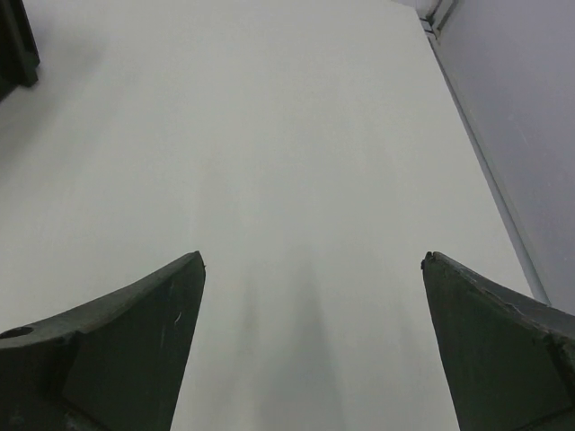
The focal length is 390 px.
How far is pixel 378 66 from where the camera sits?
1.373 ft

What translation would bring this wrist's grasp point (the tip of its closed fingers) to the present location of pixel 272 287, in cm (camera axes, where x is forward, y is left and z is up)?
(9.6, 1.9, -2.8)

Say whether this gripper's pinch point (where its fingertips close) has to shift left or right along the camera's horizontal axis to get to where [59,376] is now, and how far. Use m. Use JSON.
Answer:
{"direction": "left", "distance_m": 0.049}

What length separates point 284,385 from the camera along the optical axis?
216mm

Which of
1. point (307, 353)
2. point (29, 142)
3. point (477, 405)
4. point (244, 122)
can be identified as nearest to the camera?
point (477, 405)

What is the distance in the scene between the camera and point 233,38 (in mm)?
374

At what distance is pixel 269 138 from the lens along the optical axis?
12.40 inches

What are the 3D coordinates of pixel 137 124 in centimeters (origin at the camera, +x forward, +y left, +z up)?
(28.8, 10.8, 6.6)

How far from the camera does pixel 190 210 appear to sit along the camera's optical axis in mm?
260

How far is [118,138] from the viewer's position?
0.28 metres

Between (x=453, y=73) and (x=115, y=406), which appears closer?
(x=115, y=406)

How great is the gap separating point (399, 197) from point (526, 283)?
127 mm

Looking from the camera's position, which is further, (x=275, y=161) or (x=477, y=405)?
(x=275, y=161)

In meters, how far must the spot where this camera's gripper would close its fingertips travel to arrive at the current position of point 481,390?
0.07

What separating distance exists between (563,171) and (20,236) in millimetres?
447

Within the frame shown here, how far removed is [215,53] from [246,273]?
216 mm

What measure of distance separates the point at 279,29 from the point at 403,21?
194 mm

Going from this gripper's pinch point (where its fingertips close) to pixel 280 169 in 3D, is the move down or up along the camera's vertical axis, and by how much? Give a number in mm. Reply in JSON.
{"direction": "up", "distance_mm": 53}

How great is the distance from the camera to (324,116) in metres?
0.35

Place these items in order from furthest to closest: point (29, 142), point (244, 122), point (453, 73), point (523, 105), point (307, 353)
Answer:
point (453, 73), point (523, 105), point (244, 122), point (29, 142), point (307, 353)

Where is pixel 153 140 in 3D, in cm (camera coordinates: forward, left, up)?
(28.3, 9.5, 5.3)

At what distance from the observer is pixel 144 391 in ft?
0.33

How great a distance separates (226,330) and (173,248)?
6.1 cm

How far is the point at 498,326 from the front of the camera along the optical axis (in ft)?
0.28

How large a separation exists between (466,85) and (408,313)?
14.58 inches

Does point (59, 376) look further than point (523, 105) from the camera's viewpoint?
No

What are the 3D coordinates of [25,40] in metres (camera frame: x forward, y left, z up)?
(0.263, 0.169, 0.113)
